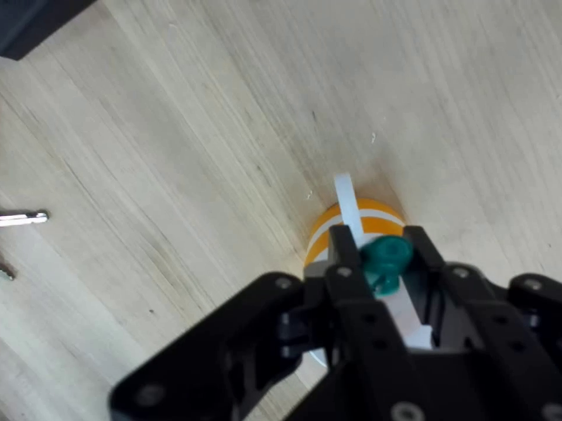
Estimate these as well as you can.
- the mug at x=377, y=225 distance to camera: 22.4 centimetres
- camera range to the marker at x=387, y=259: 15.2 centimetres
- pixel x=35, y=345 range from camera: 32.6 centimetres
- closest to lens, pixel x=76, y=365 or pixel x=266, y=165: pixel x=266, y=165
- distance between the marker at x=387, y=259 and the mug at x=377, y=225: 7.4 centimetres
- distance between pixel x=76, y=365 and pixel x=70, y=79: 20.9 centimetres
- pixel x=557, y=266 distance to camera: 27.2 centimetres
